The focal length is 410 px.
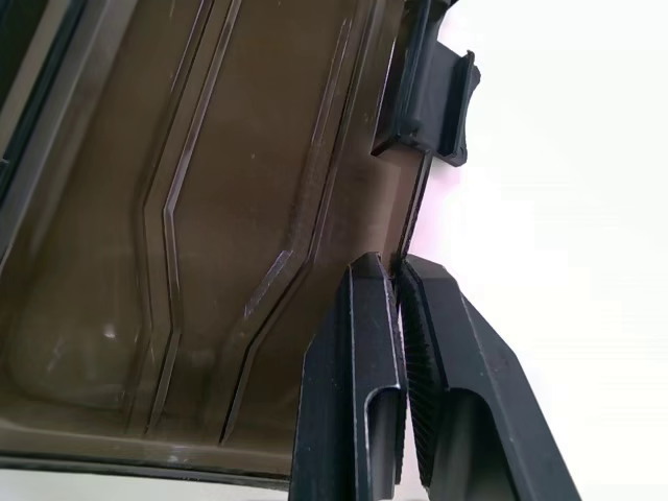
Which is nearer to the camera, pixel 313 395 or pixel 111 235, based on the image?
pixel 313 395

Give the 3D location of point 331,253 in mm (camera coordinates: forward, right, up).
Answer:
(104, 0, -1)

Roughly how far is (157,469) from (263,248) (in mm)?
52

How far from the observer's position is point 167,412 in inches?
3.41

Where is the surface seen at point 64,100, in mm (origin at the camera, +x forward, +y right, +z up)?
(80, -52, 29)

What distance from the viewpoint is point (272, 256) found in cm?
10.1

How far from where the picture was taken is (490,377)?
6.1 centimetres

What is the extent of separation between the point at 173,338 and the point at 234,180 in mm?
40

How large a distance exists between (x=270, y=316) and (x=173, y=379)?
2.5 centimetres

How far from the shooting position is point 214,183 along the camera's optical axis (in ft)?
0.332

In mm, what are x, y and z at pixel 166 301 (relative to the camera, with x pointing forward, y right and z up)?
(92, -37, -12)

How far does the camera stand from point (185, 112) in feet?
0.336

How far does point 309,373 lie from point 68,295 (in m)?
0.059

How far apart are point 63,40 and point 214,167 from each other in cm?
3.9

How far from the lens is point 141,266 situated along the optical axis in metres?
0.093

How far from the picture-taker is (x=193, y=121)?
10.3 cm

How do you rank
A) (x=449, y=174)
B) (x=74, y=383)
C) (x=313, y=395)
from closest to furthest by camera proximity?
(x=313, y=395) → (x=74, y=383) → (x=449, y=174)

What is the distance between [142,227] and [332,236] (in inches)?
1.78

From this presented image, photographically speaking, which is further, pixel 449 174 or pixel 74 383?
pixel 449 174

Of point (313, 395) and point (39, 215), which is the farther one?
point (39, 215)

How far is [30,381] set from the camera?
8.3 centimetres

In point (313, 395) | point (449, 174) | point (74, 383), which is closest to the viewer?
point (313, 395)

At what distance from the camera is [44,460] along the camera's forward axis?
0.079 m
